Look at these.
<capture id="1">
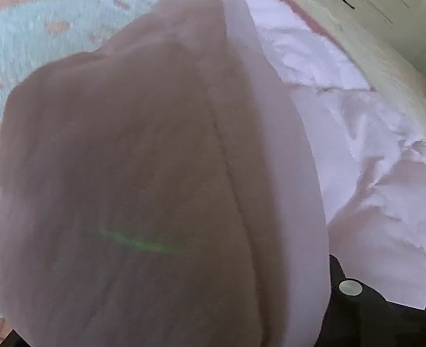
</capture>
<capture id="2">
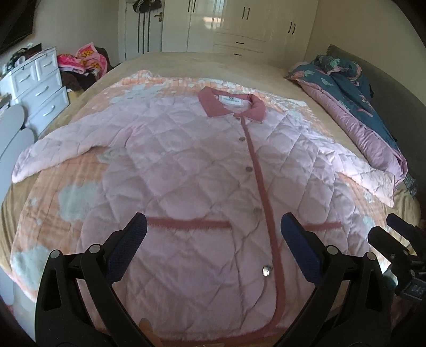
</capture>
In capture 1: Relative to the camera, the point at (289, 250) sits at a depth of 0.064 metres.
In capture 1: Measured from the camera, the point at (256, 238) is 0.065 metres away.
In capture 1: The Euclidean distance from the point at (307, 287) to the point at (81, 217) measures 0.051 metres.
